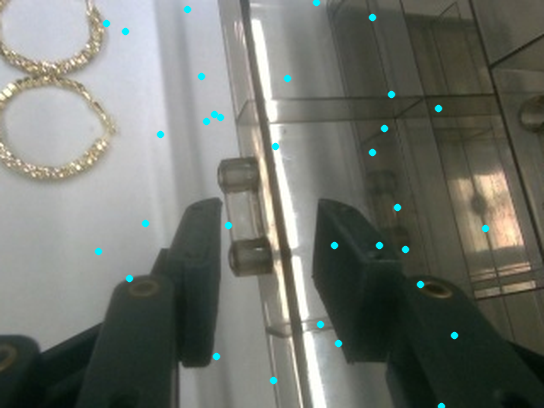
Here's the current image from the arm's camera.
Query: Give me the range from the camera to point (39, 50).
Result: 0.141 metres.
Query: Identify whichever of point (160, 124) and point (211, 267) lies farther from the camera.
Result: Point (160, 124).
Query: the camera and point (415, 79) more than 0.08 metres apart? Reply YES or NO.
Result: YES.
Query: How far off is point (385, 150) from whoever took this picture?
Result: 0.171 metres.
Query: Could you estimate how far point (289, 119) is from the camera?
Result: 0.179 metres.
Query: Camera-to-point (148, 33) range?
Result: 0.161 metres.
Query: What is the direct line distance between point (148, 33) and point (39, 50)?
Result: 0.046 metres.
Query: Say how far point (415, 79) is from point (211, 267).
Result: 0.125 metres.
